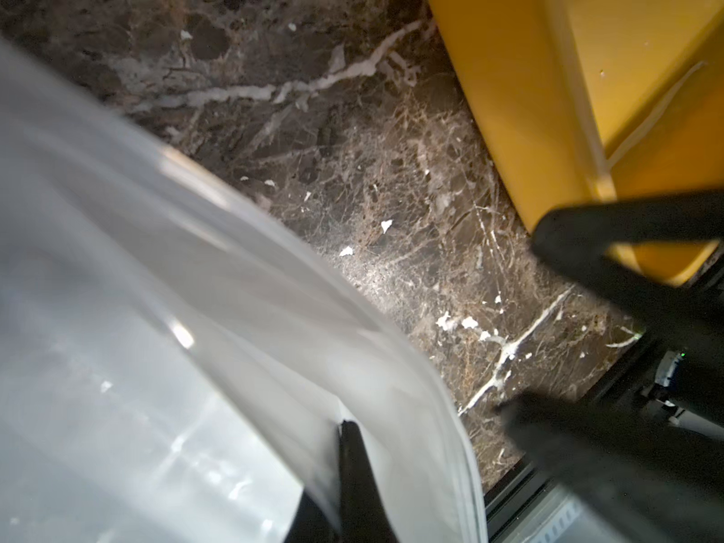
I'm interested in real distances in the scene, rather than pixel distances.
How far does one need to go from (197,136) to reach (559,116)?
0.515 ft

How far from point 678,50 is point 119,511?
474mm

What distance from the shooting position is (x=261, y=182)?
0.475 ft

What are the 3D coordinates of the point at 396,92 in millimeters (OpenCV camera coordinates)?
(18, -91, 165)

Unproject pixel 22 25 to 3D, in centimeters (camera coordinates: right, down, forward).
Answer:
(-12.3, -8.4, 9.6)

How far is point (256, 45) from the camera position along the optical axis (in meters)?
0.13

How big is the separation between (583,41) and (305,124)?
200 mm

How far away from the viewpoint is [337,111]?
15.3cm

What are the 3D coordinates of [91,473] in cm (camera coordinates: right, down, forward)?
(-13.2, 9.3, 13.9)

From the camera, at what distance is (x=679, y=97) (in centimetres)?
25.7

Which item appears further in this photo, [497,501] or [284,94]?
[497,501]

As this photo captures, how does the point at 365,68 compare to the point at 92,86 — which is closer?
the point at 92,86

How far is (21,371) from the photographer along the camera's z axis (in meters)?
0.12

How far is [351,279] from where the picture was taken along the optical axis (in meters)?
0.18

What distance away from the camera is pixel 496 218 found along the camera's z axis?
8.52 inches

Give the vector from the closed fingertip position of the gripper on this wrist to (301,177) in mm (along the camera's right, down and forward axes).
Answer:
(-23, -93, 57)

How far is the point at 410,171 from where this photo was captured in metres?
0.18

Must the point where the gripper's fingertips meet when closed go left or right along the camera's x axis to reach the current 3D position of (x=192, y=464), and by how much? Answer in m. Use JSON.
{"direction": "left", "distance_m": 0.083}

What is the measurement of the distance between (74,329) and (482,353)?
0.818 feet

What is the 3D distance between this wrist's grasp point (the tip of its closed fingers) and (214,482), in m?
0.12

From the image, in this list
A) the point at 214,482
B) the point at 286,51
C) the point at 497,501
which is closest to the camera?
the point at 286,51

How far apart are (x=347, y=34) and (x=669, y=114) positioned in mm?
266

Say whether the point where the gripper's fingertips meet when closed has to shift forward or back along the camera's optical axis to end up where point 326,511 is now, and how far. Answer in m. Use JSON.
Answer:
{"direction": "back", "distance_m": 0.032}

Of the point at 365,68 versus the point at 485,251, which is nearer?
the point at 365,68

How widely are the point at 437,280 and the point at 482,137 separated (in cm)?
8.8

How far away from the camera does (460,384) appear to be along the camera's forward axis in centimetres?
24.0

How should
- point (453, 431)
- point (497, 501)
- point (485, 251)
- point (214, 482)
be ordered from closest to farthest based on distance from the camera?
point (214, 482) → point (485, 251) → point (453, 431) → point (497, 501)
